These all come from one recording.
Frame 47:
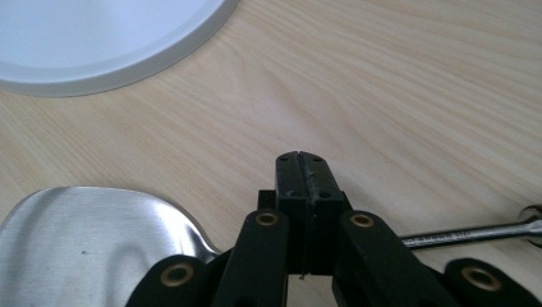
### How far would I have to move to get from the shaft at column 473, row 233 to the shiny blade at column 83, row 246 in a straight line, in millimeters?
161 mm

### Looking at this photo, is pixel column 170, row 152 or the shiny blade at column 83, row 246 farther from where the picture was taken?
pixel column 170, row 152

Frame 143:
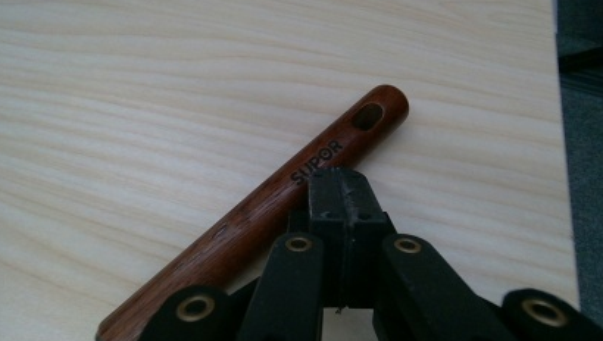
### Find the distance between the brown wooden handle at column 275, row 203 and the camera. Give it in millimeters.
90 mm

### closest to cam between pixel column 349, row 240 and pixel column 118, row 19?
pixel column 349, row 240

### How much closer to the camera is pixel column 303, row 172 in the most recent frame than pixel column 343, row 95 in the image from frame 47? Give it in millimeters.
61 mm

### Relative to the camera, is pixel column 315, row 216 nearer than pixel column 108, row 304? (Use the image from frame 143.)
yep

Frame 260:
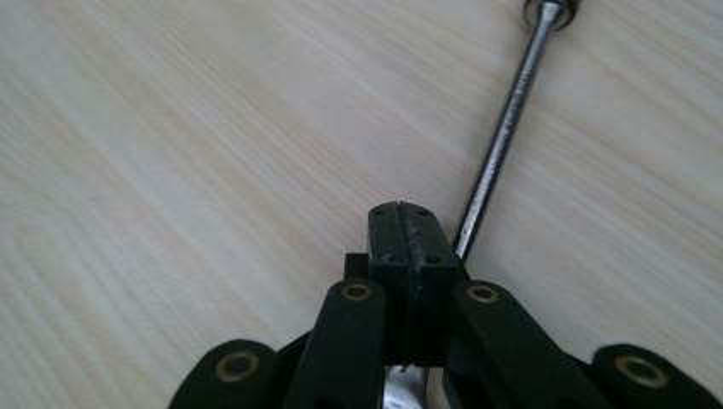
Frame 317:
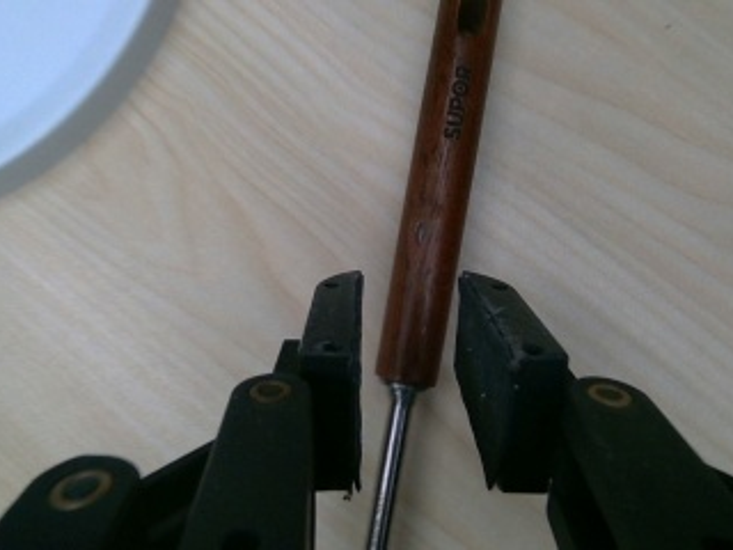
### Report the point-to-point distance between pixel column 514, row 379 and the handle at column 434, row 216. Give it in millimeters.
71 mm

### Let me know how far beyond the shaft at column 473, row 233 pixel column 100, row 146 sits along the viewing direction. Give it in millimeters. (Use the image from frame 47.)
31 mm

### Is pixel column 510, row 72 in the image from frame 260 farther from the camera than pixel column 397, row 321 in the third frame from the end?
yep

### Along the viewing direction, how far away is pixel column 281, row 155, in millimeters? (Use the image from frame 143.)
129 mm

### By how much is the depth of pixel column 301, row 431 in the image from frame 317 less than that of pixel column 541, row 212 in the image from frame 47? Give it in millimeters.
56 mm

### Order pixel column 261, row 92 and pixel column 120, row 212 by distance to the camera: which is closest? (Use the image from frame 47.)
pixel column 120, row 212

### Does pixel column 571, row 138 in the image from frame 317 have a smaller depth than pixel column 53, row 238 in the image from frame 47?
nope

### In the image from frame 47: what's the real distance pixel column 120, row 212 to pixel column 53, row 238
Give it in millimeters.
37 mm

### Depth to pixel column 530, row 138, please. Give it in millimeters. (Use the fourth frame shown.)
154 mm

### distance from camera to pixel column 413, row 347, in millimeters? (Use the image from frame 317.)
134 mm

